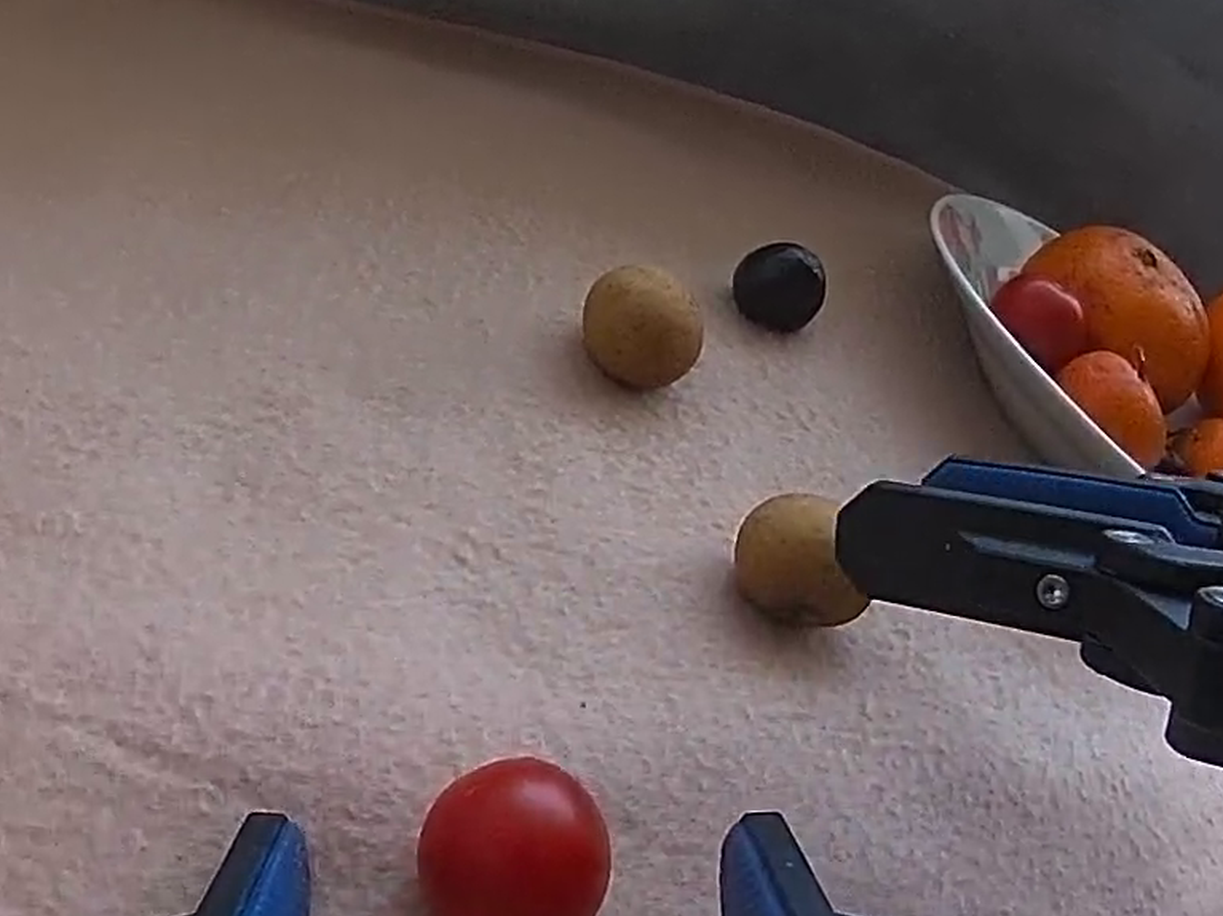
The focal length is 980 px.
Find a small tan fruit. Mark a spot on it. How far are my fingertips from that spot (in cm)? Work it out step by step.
Where the fingertips would meet: at (516, 837), depth ~ 13.1 cm
Small tan fruit: at (787, 568), depth ~ 17.3 cm
Forward = object depth - fingertip depth = 17.3 - 13.1 = 4.2 cm
Right of the fingertips ~ 4.9 cm
Down from the fingertips ~ -3.7 cm
Distance = sqrt(forward**2 + right**2 + down**2) = sqrt(4.2**2 + 4.9**2 + (-3.7)**2) = 7.4 cm
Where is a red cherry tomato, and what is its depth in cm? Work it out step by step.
Position in the image: (513, 835)
Edges: (423, 889), (605, 829)
Size in pixels = sqrt((605 - 423)**2 + (889 - 829)**2) = 192 px
True size ~ 2.4 cm
Depth = focal length * true size / size in pixels = 980 * 2.4 / 192 = 12.2 cm
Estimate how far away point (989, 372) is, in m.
0.263
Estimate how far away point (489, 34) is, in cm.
30.0
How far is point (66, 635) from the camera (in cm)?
13.0
